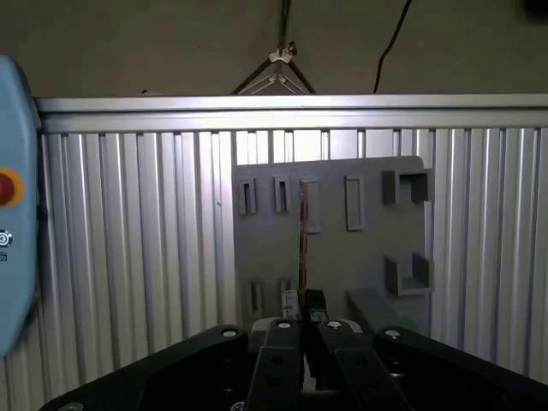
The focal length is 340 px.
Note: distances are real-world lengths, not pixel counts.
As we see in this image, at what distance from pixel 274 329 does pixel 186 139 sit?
0.287 m

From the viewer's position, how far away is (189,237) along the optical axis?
36.9cm

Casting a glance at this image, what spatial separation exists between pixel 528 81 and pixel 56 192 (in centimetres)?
141.2

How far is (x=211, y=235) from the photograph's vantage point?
0.370m

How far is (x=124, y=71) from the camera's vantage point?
3.560 feet

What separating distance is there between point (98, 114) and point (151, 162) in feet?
0.243

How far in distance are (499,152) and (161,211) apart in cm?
38.0

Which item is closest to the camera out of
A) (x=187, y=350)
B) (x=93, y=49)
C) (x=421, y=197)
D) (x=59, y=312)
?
(x=187, y=350)

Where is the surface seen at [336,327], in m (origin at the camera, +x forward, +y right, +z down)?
(0.117, 0.021, 0.041)

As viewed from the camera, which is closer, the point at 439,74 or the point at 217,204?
the point at 217,204

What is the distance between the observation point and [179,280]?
1.223 feet

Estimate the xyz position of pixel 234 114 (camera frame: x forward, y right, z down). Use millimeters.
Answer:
(360, -43, -101)

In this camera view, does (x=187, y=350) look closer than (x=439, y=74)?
Yes

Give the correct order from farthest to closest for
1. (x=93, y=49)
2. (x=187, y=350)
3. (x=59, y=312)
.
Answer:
(x=93, y=49) → (x=59, y=312) → (x=187, y=350)

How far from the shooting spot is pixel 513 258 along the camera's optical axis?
38.3 cm

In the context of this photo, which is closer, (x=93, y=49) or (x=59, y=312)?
(x=59, y=312)

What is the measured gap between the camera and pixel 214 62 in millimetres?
1088

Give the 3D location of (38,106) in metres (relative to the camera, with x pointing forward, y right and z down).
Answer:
(0.350, -0.247, -0.107)

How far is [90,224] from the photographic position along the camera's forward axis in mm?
365

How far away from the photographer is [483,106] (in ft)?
1.208

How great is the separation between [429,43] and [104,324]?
1.231 metres

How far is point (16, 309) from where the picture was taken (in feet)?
1.084

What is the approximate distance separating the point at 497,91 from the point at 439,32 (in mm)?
282
